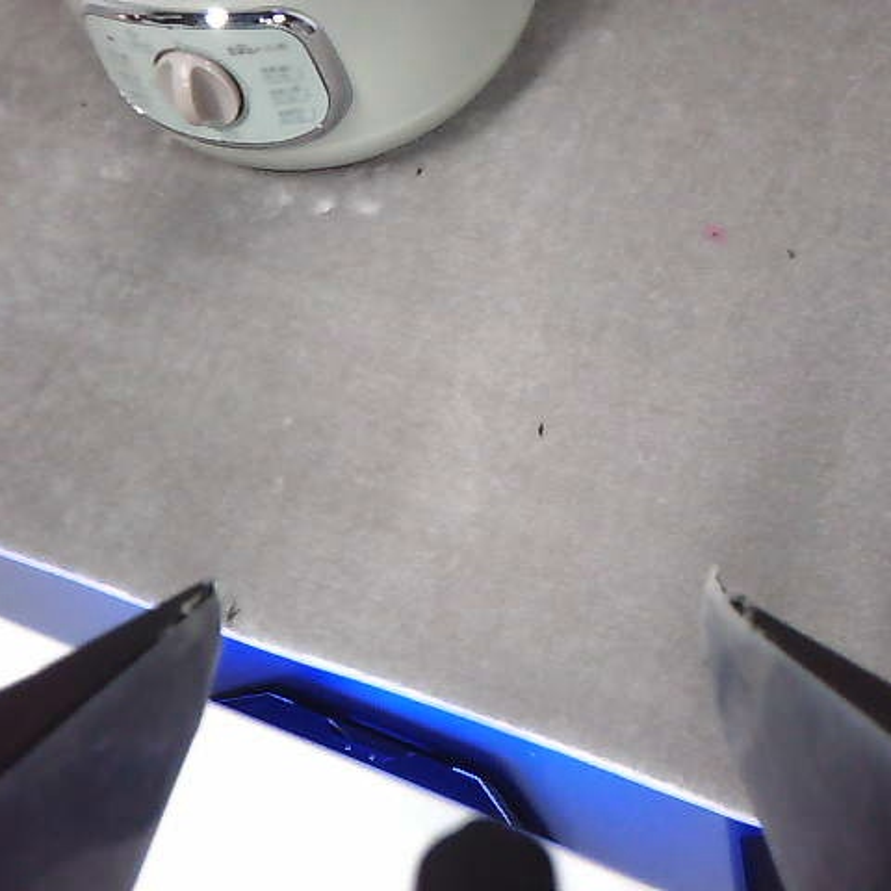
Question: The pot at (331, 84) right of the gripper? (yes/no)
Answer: no

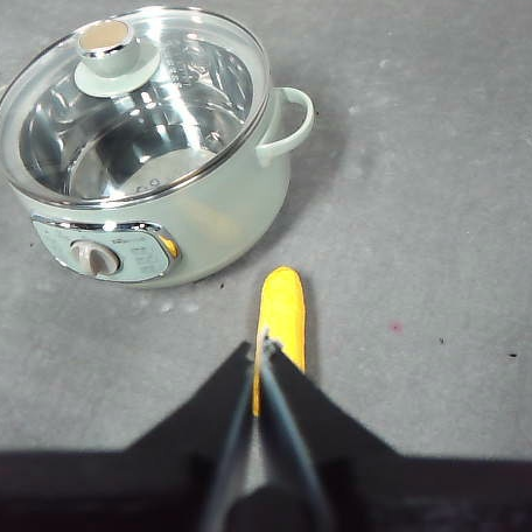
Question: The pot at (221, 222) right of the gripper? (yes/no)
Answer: no

